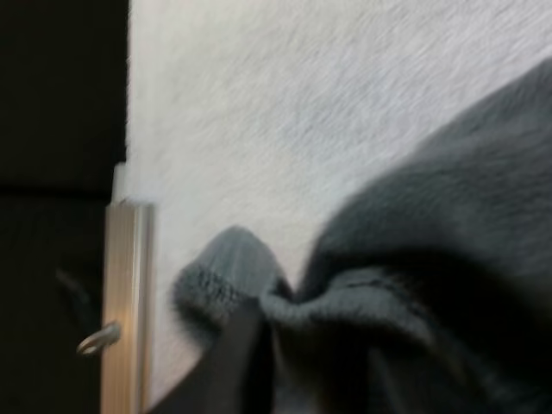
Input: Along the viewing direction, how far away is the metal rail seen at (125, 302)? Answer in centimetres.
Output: 46.3 centimetres.
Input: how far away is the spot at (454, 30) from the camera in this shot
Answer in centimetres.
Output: 21.8 centimetres.
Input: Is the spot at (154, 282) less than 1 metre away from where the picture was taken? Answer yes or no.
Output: Yes.
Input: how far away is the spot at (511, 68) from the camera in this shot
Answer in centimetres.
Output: 19.8 centimetres.
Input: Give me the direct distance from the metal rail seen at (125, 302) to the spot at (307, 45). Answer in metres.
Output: 0.285 metres.
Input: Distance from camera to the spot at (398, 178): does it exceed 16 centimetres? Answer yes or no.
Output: Yes.
